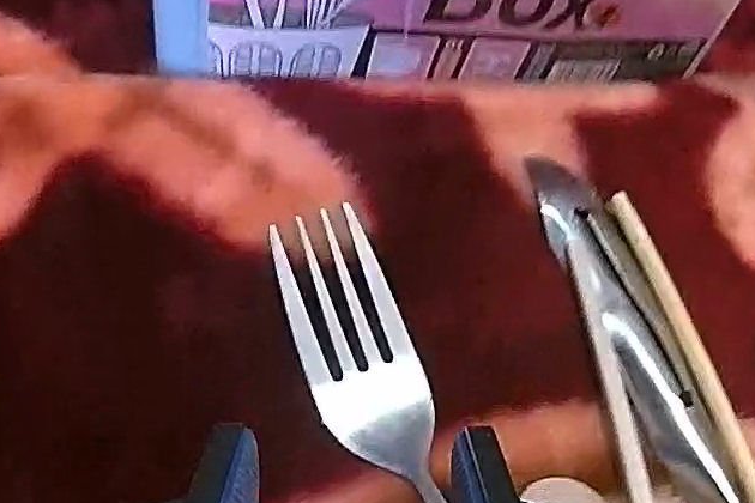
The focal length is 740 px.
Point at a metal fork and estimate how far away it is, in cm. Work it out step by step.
Pixel: (374, 399)
Opposite edges: (318, 408), (422, 368)
Size in pixels = √((422 - 318)² + (408 - 368)²) = 111 px
True size ≈ 2.3 cm
Depth = focal length × true size / size in pixels = 740 × 2.3 / 111 = 15.3 cm
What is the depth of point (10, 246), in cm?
15.2
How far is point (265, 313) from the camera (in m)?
0.155
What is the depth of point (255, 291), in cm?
15.7
